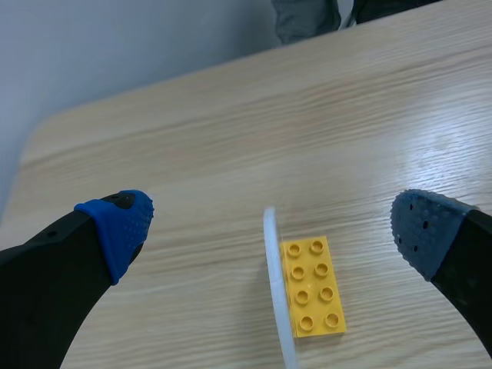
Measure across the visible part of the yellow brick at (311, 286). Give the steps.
Physical size ≈ 6.4 cm
Opposite edges: (304, 238), (320, 335)
Size in the image = √((320 - 304)² + (335 - 238)²) = 98 px
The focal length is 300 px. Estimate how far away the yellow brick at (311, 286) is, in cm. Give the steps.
Depth = focal length · physical size / size in the image = 300 · 6.4 / 98 = 19.6 cm
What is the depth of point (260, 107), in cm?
32.5
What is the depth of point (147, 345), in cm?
24.4
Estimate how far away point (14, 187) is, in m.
0.388
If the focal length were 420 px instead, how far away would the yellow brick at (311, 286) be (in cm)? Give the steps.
Depth = focal length · physical size / size in the image = 420 · 6.4 / 98 = 27.4 cm
